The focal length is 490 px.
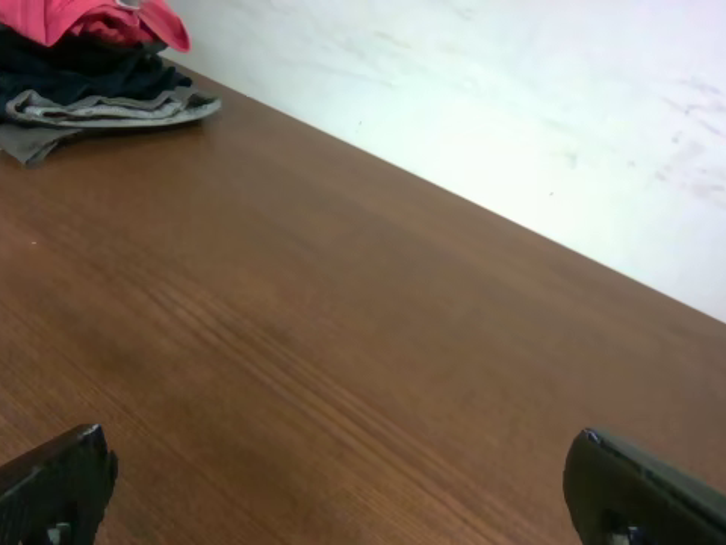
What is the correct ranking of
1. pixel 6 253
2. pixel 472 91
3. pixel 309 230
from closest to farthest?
pixel 6 253
pixel 309 230
pixel 472 91

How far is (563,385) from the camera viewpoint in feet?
1.287

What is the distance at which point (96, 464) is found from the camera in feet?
0.285

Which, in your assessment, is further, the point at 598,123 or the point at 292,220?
the point at 598,123

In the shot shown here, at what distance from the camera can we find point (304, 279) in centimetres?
41.1

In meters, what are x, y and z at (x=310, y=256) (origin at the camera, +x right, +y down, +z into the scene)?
(-0.047, -0.014, 0.440)

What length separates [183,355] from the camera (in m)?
0.311

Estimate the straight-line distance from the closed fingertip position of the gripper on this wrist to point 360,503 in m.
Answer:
0.192

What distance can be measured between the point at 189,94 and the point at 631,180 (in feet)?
1.685

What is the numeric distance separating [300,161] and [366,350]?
31.4 cm

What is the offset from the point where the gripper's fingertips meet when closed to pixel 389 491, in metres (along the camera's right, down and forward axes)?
(0.019, 0.088, 0.181)

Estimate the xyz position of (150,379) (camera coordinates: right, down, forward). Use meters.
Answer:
(-0.128, 0.064, 0.289)

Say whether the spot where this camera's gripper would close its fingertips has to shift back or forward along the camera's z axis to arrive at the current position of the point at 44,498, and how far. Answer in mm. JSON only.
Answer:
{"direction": "back", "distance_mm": 23}

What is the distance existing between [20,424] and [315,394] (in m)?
0.163

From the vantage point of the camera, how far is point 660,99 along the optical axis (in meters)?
0.502

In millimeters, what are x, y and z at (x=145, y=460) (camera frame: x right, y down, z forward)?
(-113, 98, 249)

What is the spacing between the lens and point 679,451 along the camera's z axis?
0.368 meters

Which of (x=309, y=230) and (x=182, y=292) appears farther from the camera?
(x=309, y=230)

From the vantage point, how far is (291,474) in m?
0.267

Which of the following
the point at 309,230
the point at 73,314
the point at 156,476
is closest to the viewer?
the point at 156,476

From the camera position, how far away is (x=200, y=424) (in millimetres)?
275

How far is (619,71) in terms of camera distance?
0.509 metres

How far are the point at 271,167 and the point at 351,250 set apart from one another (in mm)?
170

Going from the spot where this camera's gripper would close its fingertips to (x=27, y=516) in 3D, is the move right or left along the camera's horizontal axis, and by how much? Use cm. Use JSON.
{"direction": "left", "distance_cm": 4.4}

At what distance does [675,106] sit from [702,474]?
346 millimetres

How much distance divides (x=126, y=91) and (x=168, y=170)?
0.109 meters

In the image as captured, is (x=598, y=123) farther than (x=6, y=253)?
Yes
